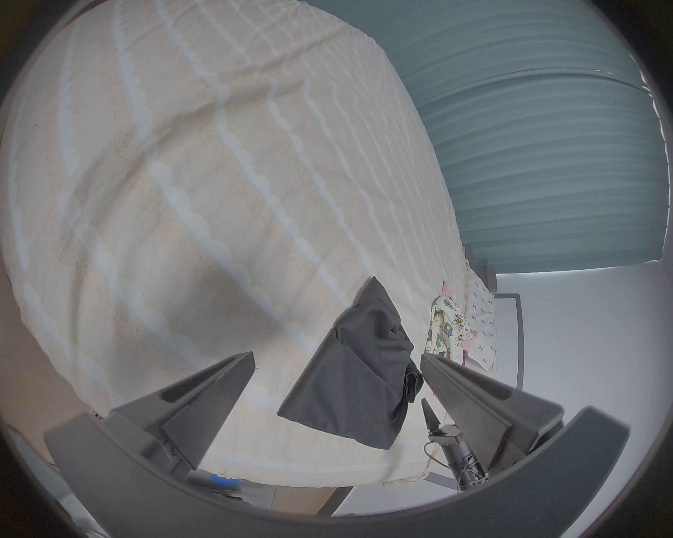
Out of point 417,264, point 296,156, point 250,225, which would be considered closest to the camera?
point 250,225

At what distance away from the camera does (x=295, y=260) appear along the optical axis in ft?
0.65

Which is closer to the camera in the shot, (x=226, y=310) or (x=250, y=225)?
(x=226, y=310)

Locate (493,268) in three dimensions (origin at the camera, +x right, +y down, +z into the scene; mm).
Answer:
(1598, -2, 1480)

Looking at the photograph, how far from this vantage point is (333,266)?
23.8cm

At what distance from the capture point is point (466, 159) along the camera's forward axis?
41.54 inches

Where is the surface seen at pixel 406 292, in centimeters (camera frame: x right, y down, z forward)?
(16.0, 5.3, 39.2)

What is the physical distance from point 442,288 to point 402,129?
0.60 metres

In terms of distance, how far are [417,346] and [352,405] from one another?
28.7cm

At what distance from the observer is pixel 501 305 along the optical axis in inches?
45.97

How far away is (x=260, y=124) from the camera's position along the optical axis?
16.4cm

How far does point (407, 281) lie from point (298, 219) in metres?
0.30

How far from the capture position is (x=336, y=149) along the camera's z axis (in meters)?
0.25

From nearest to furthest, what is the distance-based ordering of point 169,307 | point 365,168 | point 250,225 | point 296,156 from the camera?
1. point 169,307
2. point 250,225
3. point 296,156
4. point 365,168

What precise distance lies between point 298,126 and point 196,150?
14.0cm

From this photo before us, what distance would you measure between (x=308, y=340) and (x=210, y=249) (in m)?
0.14

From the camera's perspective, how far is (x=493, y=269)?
1476 mm

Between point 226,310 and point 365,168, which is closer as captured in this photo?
point 226,310

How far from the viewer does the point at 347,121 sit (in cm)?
28.2

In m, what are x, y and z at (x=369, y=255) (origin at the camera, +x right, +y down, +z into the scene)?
(0.057, -0.022, 0.296)

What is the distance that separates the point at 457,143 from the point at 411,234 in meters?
1.24

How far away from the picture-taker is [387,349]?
0.30 m

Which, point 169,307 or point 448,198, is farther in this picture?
point 448,198
